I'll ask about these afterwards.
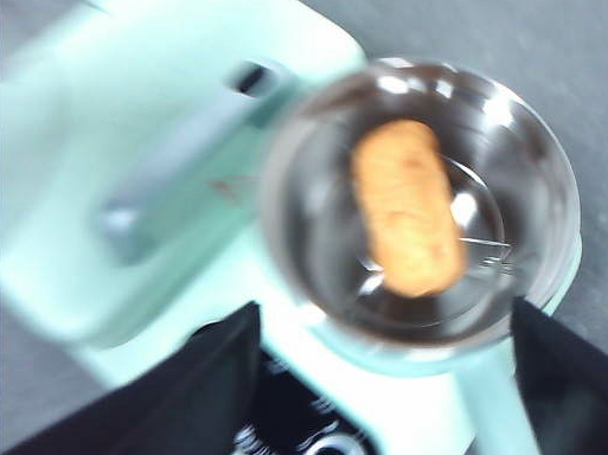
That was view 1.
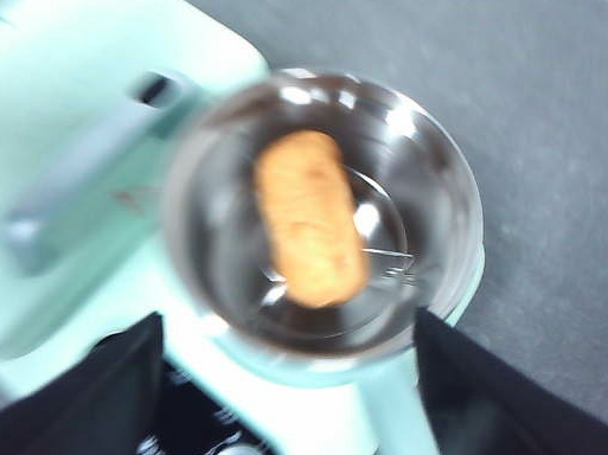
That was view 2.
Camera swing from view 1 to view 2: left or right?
right
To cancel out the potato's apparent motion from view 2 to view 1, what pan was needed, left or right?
right
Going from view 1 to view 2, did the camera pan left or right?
right
